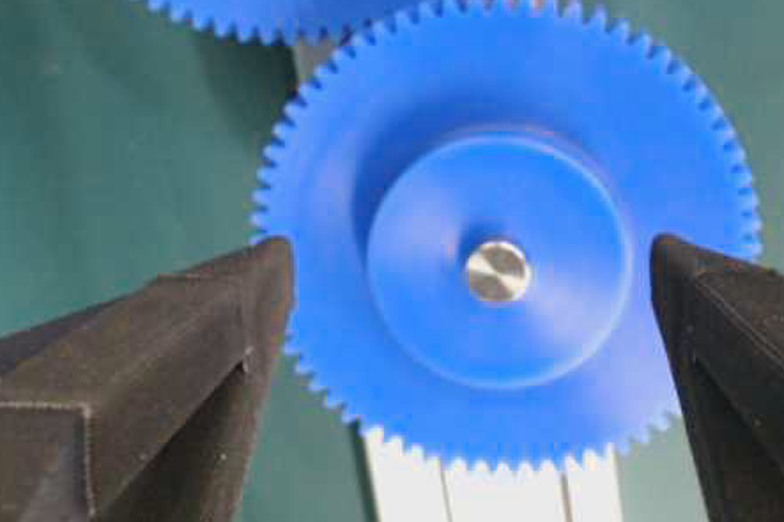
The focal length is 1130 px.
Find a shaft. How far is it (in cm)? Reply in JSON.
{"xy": [499, 271], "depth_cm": 21.8}
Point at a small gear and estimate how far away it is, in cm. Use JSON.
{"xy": [505, 236], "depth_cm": 21.9}
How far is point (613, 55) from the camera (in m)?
0.217
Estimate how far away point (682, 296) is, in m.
0.145
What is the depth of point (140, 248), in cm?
31.1
